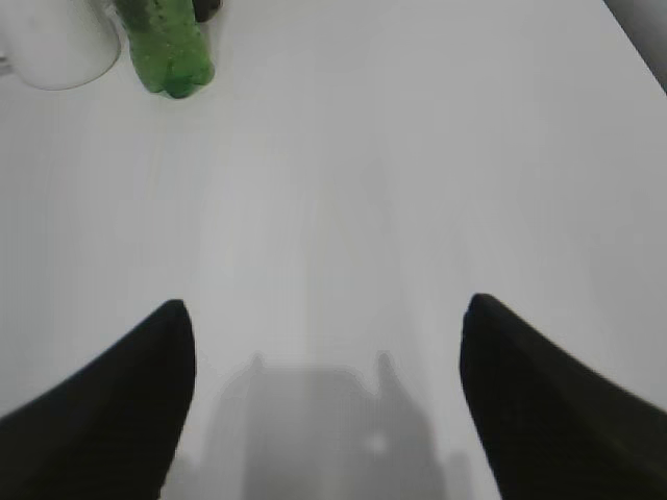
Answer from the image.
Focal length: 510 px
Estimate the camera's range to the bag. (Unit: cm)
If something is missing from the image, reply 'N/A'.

N/A

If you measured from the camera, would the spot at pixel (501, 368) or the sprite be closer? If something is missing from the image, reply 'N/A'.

The spot at pixel (501, 368)

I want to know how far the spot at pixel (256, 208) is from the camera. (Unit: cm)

Approximately 33.6 centimeters

